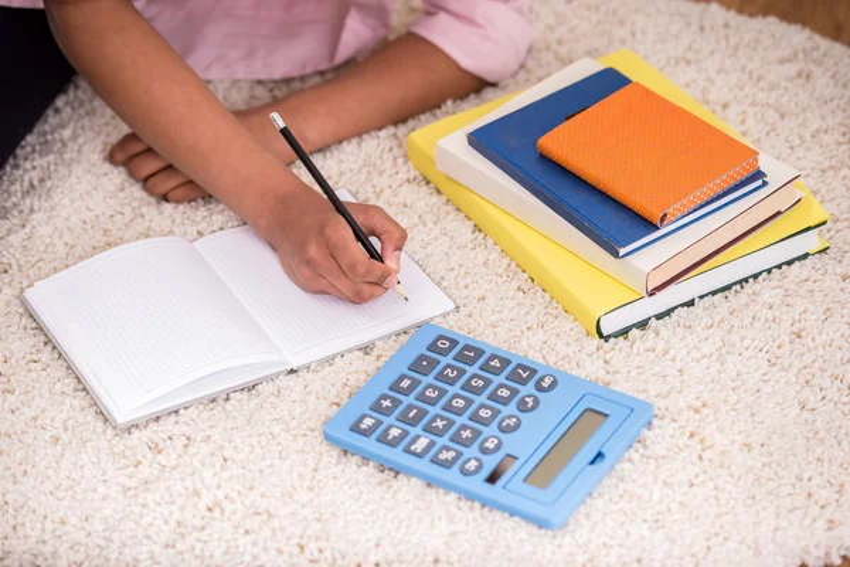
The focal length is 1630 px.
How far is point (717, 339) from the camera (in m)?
1.19
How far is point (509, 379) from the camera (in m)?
1.14
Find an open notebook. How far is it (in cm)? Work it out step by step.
Pixel: (206, 321)
Edge pixels: (44, 325), (452, 304)
Size in pixels = sqrt((452 - 44)**2 + (325 - 304)**2) = 409 px
Physical size ~ 30.0 cm
Depth = focal length * physical size / size in pixels = 1630 * 30.0 / 409 = 119.6 cm
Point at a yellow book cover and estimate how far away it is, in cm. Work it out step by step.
Pixel: (558, 260)
Edge pixels: (411, 160), (822, 223)
Size in pixels = sqrt((822 - 411)**2 + (223 - 160)**2) = 416 px
Physical size ~ 31.3 cm
Depth = focal length * physical size / size in pixels = 1630 * 31.3 / 416 = 122.6 cm
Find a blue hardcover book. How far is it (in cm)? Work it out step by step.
Pixel: (570, 186)
Edge pixels: (493, 121), (683, 226)
Size in pixels = sqrt((683 - 493)**2 + (226 - 121)**2) = 217 px
Physical size ~ 16.2 cm
Depth = focal length * physical size / size in pixels = 1630 * 16.2 / 217 = 121.7 cm
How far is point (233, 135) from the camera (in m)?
1.29
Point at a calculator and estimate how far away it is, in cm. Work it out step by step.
Pixel: (489, 424)
Edge pixels: (342, 407), (625, 450)
Size in pixels = sqrt((625 - 342)**2 + (450 - 407)**2) = 286 px
Physical size ~ 19.5 cm
Depth = focal length * physical size / size in pixels = 1630 * 19.5 / 286 = 111.1 cm
